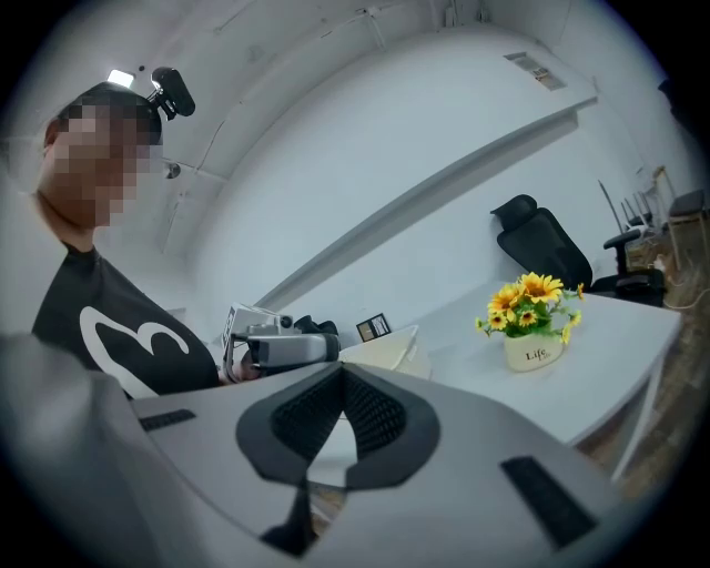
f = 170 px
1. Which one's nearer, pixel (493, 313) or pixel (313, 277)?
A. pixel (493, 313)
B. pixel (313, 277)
A.
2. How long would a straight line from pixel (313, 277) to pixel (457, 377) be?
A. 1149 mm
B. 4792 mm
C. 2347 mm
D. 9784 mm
A.
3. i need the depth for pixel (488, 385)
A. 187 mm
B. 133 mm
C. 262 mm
C.
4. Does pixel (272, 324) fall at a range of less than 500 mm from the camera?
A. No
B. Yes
B.
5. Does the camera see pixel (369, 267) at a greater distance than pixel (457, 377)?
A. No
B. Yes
B.
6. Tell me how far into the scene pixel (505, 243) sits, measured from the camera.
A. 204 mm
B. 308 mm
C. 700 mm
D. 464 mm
C.
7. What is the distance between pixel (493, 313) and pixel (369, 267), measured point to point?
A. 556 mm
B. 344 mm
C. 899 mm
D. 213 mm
C.
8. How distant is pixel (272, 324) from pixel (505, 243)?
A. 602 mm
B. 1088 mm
B.
